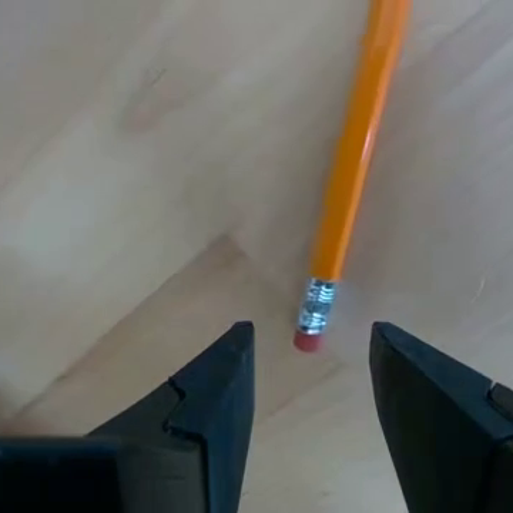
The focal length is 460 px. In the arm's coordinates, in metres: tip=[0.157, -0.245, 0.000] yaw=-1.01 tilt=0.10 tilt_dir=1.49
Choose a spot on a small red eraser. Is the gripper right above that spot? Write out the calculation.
Small red eraser: at (308, 342)
Going straight down, the gripper lands at: (300, 328)
Error right in the image ≈ 0.002 m
Error up in the image ≈ -0.005 m
Image right, in the arm's axes = (cos(yaw), sin(yaw)) = (cos(-1.01), sin(-1.01)) = (0.532, -0.847)
Image up, in the arm's axes = (-sin(yaw), cos(yaw)) = (0.847, 0.532)
Move = error right × image right + error up × image up = 0.002 × (0.532, -0.847) + (-0.005) × (0.847, 0.532) = (-0.003, -0.004) m
Target = tip + move = (0.157, -0.245) + (-0.003, -0.004) = (0.154, -0.249) m
Length of the move = √((-0.003)² + (-0.004)²) = 0.005 m
Lined up (within 0.02 m)? 0.005 < 0.02, so yes
